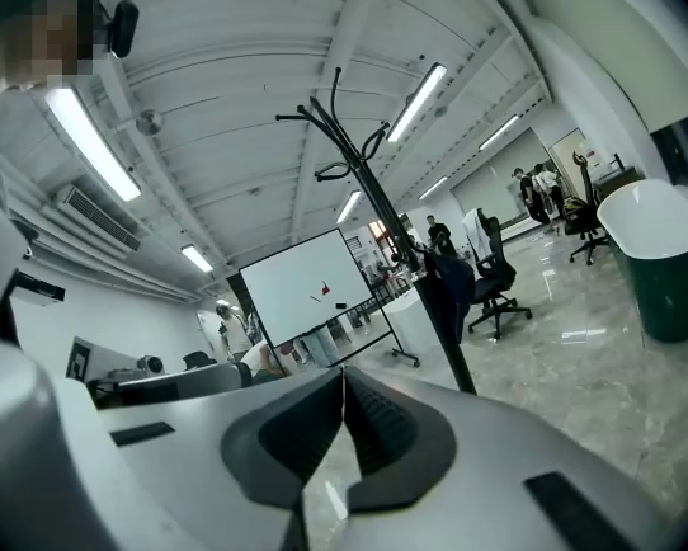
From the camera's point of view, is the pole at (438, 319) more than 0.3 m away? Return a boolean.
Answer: true
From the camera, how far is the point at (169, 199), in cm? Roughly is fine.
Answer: 177 cm or so.
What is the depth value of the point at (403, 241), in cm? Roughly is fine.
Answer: The depth is 54 cm.
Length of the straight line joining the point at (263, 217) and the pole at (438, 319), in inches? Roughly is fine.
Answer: Estimated: 144 in.
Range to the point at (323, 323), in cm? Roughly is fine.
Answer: The point at (323, 323) sits about 197 cm away.
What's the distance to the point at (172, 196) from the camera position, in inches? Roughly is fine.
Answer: It's roughly 61 in from the lens.
